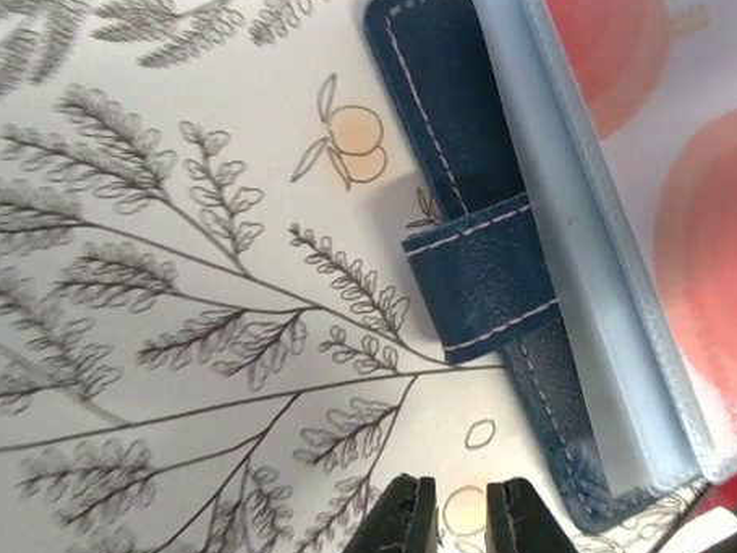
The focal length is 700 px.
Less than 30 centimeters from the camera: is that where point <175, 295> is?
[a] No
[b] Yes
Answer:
b
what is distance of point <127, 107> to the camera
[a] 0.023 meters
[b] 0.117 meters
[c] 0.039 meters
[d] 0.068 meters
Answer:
b
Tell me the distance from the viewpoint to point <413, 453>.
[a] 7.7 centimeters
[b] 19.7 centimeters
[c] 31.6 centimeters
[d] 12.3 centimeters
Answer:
d
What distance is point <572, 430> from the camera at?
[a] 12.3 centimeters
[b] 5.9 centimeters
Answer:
a
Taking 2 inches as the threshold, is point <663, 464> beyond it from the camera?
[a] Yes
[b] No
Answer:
a
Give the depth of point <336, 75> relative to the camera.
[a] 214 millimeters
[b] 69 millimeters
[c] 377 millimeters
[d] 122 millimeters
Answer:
d
